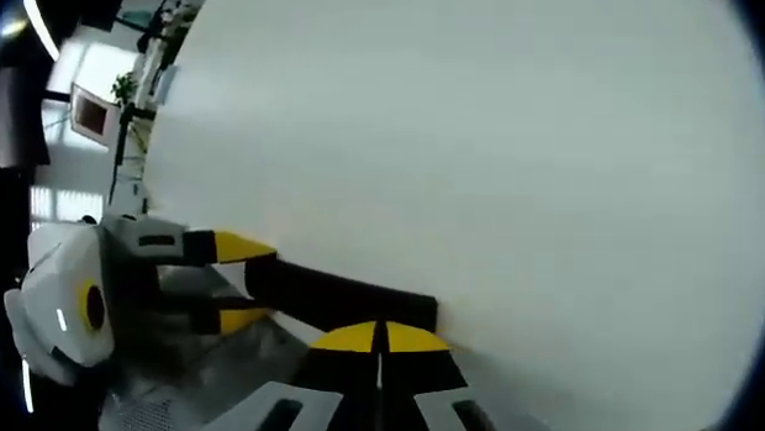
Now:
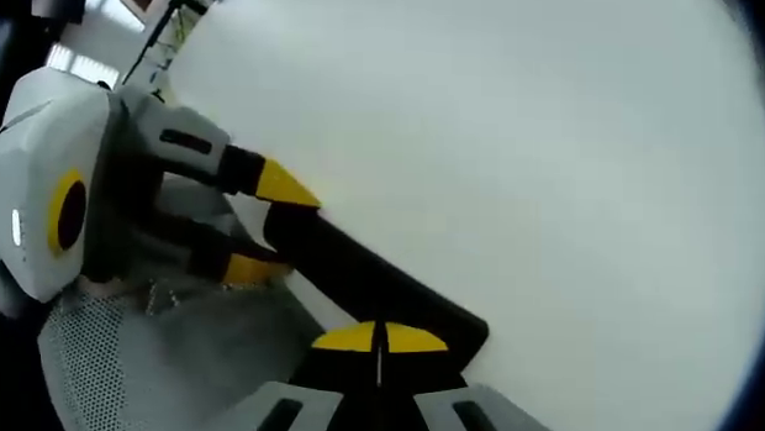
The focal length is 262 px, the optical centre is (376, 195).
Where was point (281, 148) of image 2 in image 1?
[240, 215]
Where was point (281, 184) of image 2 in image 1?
[235, 246]
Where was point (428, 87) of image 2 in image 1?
[320, 117]
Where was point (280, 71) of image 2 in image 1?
[221, 151]
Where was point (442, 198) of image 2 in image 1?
[355, 206]
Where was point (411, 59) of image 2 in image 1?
[303, 100]
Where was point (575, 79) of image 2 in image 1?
[439, 41]
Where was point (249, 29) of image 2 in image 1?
[191, 122]
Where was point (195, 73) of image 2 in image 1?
[165, 175]
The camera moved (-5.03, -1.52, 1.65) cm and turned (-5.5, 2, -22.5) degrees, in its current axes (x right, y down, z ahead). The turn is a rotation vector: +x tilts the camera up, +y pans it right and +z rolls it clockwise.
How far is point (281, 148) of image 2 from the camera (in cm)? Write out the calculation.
Same point in image 1: (240, 215)
Lens distortion: too large to triangulate
Estimated depth ≈ 18.8 cm
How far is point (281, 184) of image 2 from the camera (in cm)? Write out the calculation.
Same point in image 1: (235, 246)
Lens distortion: too large to triangulate
Estimated depth ≈ 13.3 cm
